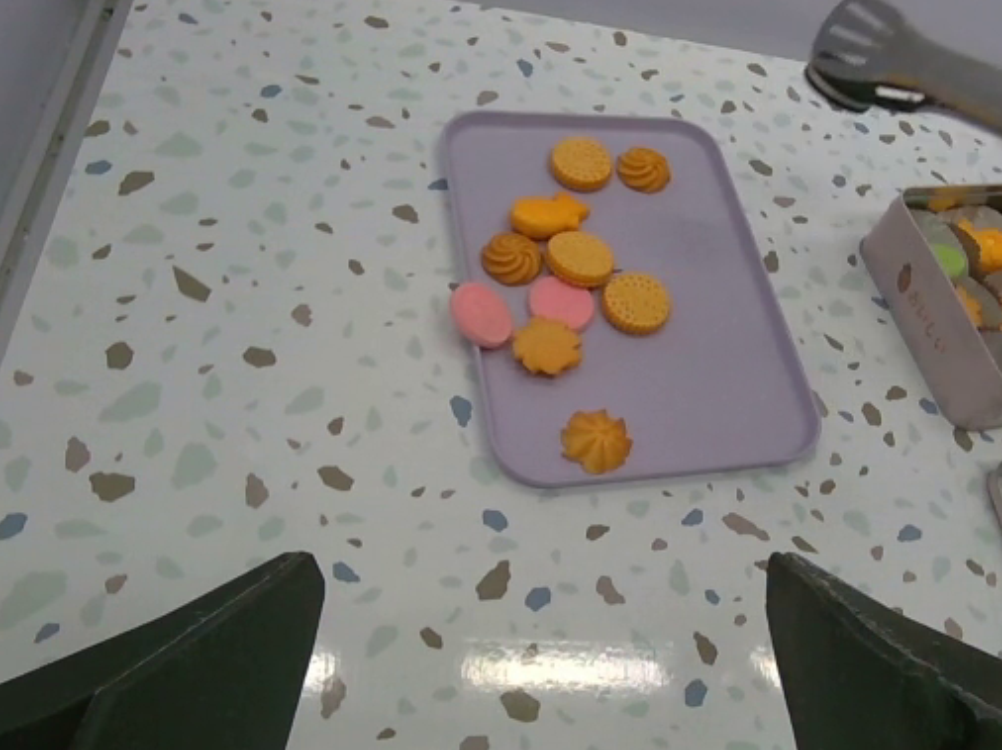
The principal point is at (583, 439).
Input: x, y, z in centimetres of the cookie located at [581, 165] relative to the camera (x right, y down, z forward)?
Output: (-0.1, -20.3, 57.0)
